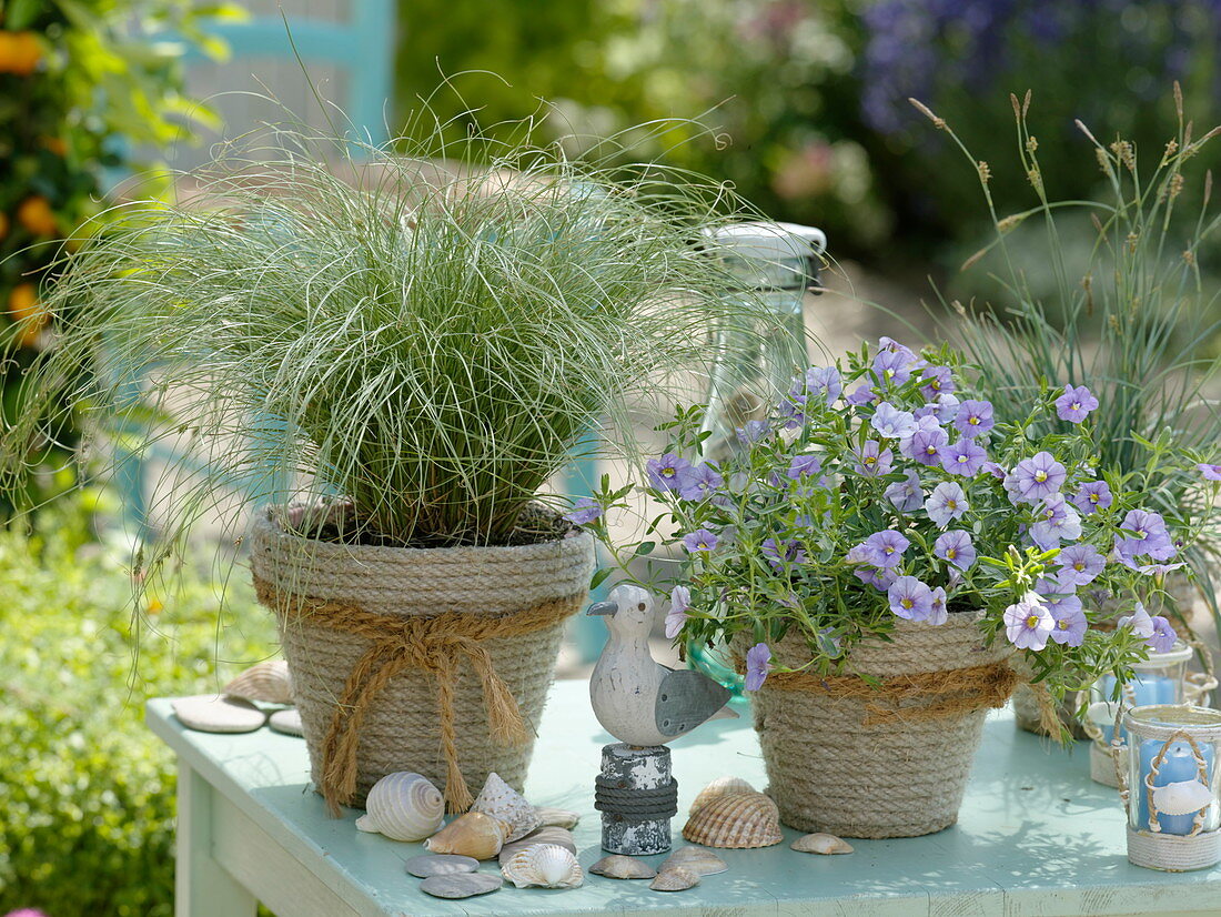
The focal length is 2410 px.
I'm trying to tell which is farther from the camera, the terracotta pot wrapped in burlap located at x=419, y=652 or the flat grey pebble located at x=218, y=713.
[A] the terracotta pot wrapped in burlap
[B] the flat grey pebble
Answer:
[B] the flat grey pebble
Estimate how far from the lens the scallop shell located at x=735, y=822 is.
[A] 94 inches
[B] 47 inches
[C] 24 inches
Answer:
[B] 47 inches
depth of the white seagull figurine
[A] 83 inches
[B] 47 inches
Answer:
[B] 47 inches
